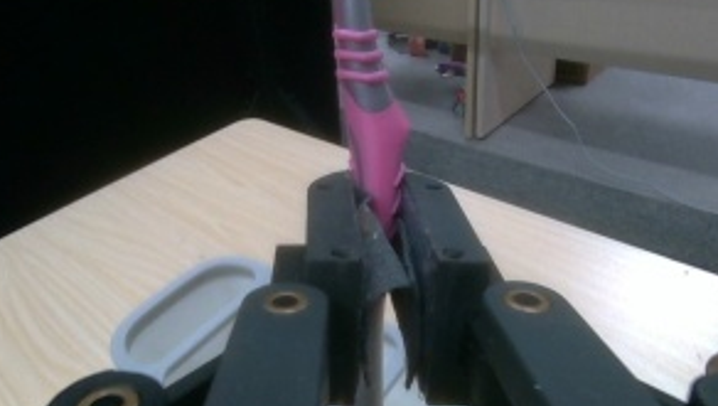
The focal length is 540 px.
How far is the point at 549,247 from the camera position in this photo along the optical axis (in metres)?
0.422

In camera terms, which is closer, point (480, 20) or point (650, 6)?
point (650, 6)

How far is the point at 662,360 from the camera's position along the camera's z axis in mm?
333

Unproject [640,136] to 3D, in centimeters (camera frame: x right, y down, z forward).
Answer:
(90.2, -21.6, 176.8)

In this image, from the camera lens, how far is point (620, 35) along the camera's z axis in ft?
4.611

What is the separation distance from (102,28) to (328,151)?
0.572 m

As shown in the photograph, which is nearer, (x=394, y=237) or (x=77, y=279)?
(x=394, y=237)

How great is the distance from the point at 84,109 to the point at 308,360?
0.965m

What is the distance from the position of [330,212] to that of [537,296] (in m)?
0.035

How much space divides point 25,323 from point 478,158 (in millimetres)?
1505

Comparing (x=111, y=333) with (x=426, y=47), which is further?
(x=426, y=47)

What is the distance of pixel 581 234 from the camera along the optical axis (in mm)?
432

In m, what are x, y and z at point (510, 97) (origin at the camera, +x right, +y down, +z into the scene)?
(0.519, -0.367, 1.870)

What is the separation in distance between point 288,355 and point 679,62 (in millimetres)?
1566

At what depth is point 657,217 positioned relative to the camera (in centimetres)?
144.2

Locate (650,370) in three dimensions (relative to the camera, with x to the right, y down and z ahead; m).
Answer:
(0.170, 0.098, 0.328)

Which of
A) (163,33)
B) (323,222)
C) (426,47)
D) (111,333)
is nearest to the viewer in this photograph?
(323,222)

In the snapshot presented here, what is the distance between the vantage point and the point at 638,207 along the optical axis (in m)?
1.478

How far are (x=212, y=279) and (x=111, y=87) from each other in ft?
2.150

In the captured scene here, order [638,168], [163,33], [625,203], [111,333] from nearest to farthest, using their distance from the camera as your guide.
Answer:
[111,333] → [163,33] → [625,203] → [638,168]

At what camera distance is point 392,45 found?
2528 mm

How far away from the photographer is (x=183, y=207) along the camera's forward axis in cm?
50.2

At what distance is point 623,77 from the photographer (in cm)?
213.8
